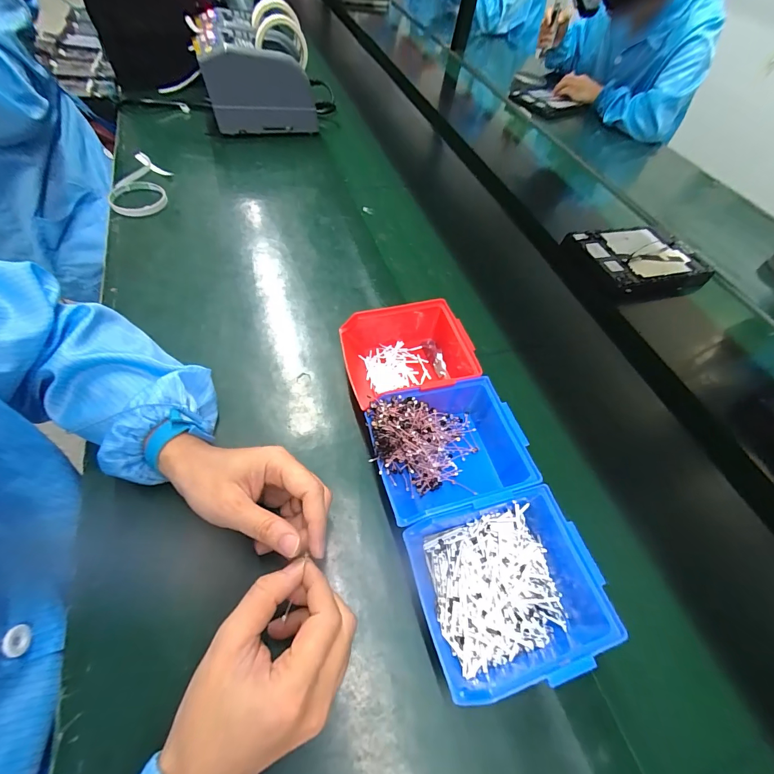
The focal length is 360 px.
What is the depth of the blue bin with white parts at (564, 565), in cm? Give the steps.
Edges: (490, 497), (555, 686)
True size ≈ 17.0 cm
Size in the image = √((555 - 490)² + (686 - 497)²) = 200 px
Depth = focal length · true size / size in the image = 360 · 17.0 / 200 = 30.6 cm
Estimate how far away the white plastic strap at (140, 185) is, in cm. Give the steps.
Edges: (149, 157), (112, 211)
True size ≈ 11.1 cm
Size in the image = √((149 - 112)² + (211 - 157)²) = 65 px
Depth = focal length · true size / size in the image = 360 · 11.1 / 65 = 61.5 cm
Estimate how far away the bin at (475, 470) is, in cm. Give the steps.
Edges: (379, 472), (520, 426)
True size ≈ 14.9 cm
Size in the image = √((520 - 379)² + (472 - 426)²) = 148 px
Depth = focal length · true size / size in the image = 360 · 14.9 / 148 = 36.2 cm
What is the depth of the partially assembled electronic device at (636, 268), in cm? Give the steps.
Edges: (560, 243), (712, 275)
True size ≈ 28.6 cm
Size in the image = √((712 - 560)² + (275 - 243)²) = 155 px
Depth = focal length · true size / size in the image = 360 · 28.6 / 155 = 66.4 cm
